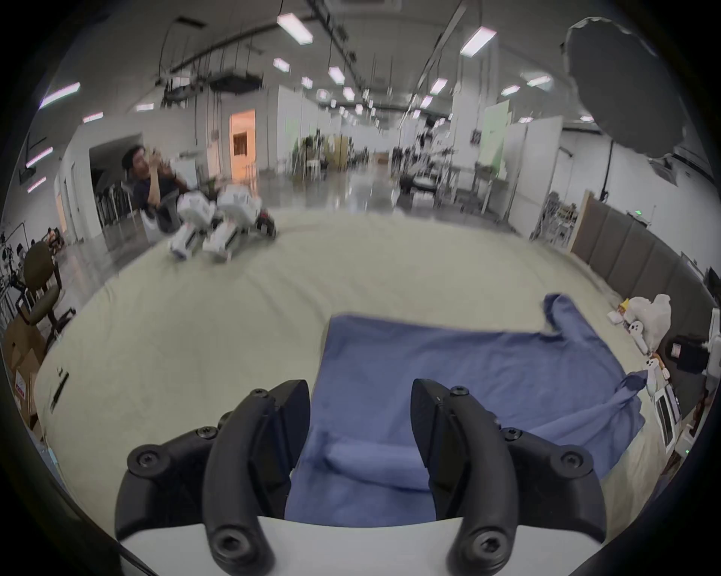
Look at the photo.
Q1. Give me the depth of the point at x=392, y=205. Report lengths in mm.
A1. 3139

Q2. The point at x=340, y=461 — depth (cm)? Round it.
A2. 18

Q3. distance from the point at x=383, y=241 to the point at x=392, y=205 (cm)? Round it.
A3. 278

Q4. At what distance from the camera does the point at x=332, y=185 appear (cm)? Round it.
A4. 430

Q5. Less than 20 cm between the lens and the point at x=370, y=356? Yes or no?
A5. no

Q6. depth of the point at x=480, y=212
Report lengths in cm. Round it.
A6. 328

